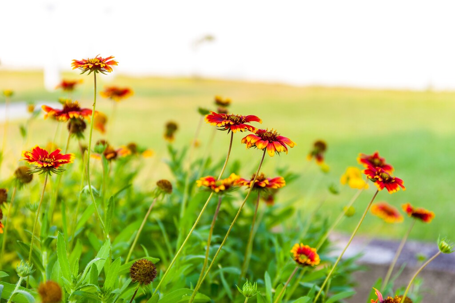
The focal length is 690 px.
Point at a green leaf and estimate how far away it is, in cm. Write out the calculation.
Position in the image: (109, 214)
Endpoints: (106, 233), (111, 195)
Size in the image = √((111 − 106)² + (233 − 195)²) = 38 px
True size ≈ 4.5 cm
Distance from the camera = focal length × true size / size in the image = 690 × 4.5 / 38 = 81.7 cm
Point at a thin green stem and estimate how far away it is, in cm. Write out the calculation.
Position in the image: (88, 155)
Endpoints: (93, 73), (104, 235)
Size in the image = √((104 − 93)² + (235 − 73)²) = 162 px
True size ≈ 18.2 cm
Distance from the camera = focal length × true size / size in the image = 690 × 18.2 / 162 = 77.5 cm
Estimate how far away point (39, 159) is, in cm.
75.1
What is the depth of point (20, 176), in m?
0.878
